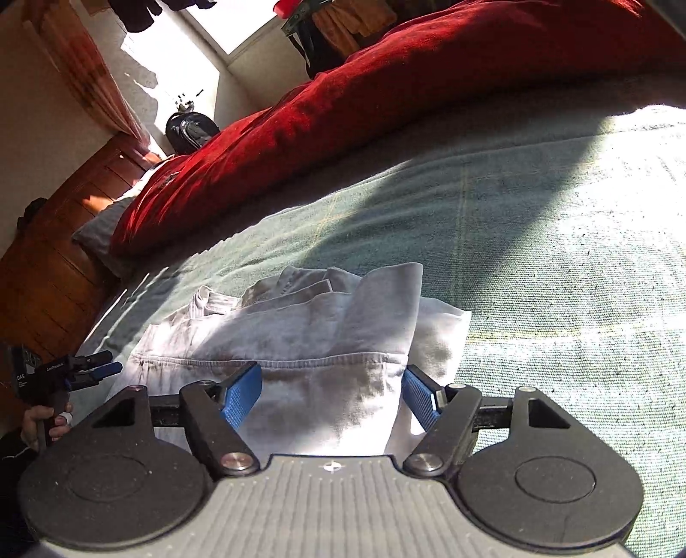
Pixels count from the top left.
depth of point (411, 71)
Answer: 32.0 centimeters
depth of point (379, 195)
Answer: 31.1 centimeters
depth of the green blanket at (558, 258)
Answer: 15.2 centimeters
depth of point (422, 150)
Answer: 32.1 centimeters
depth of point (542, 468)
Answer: 4.6 centimeters
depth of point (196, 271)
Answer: 54.3 centimeters
